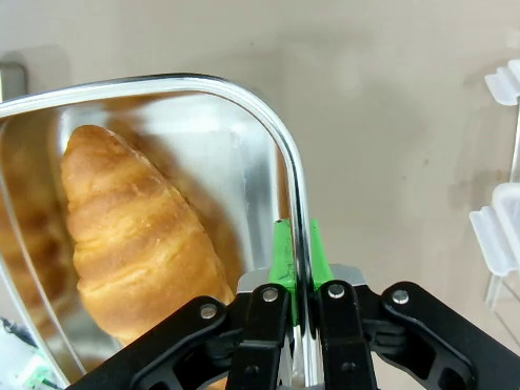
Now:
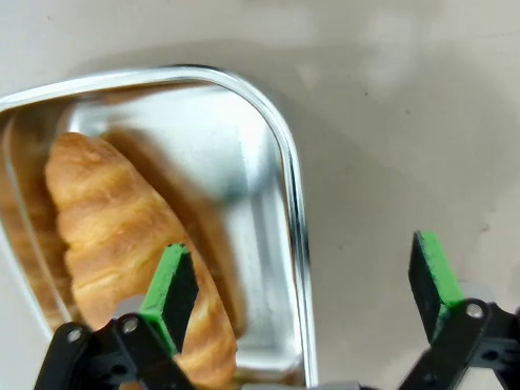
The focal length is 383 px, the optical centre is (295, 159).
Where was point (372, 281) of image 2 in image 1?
[370, 192]
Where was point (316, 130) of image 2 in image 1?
[342, 112]
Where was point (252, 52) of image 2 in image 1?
[314, 76]
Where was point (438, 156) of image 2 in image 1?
[398, 124]
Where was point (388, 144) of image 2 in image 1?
[375, 118]
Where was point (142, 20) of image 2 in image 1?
[262, 59]
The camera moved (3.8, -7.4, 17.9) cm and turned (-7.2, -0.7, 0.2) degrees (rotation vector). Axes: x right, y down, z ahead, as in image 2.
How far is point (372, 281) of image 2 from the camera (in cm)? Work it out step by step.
In image 1: (370, 192)
Lens distortion: too large to triangulate
Estimated depth ≈ 17.9 cm
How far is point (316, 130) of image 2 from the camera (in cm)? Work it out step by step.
In image 1: (342, 112)
Lens distortion: small
Corrected for the turn = (342, 112) rotated by (7.2, 0.7, -0.2) degrees = (348, 62)
Parallax in y = 62 − 130 = -68 px
Pixels from centre = 62 − 159 = -97 px
Depth = (focal length × move down − pixels from centre × move ahead) ÷ parallax = (383 × (-7.4) − (-97) × 17.9) ÷ (-68) = (-2834.2 − (-1736.3)) ÷ (-68) = -1097.9 ÷ (-68) = 16.1 cm
